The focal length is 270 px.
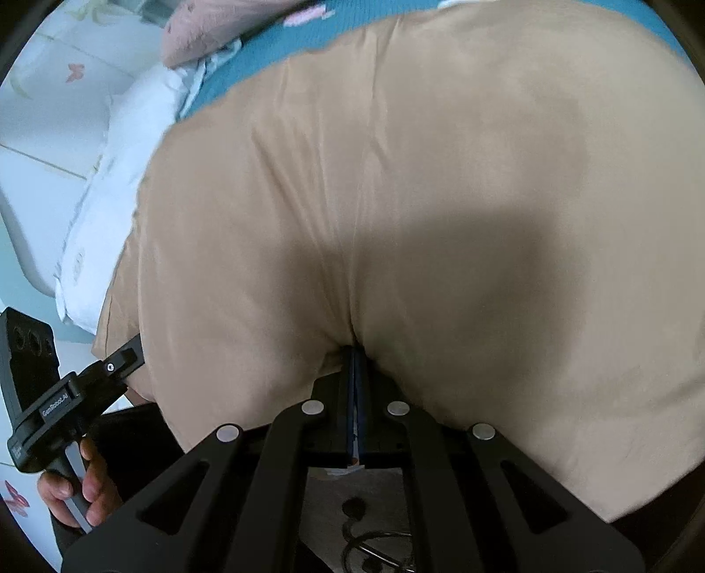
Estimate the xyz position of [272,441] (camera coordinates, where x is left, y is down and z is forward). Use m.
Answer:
(0.021, 0.040, 0.062)

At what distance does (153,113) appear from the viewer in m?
0.340

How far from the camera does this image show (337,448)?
6.6cm

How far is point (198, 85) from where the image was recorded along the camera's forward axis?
37.4 centimetres

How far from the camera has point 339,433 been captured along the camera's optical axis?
72 millimetres

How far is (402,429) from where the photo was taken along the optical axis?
0.242 ft

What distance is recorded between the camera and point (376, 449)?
2.67 inches

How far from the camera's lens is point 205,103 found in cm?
32.0

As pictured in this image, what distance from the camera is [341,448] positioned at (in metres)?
0.066

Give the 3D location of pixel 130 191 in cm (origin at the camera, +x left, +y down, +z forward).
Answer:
(36.4, -16.1, 31.3)

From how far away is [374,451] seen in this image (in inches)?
2.64

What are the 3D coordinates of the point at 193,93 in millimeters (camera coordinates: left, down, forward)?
(323, -400, 373)
